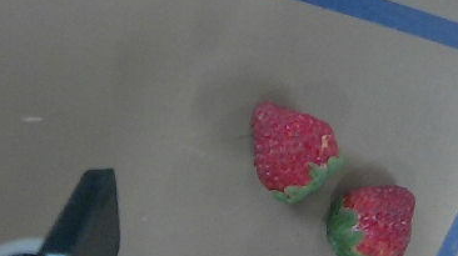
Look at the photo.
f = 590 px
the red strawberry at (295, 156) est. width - 4 cm
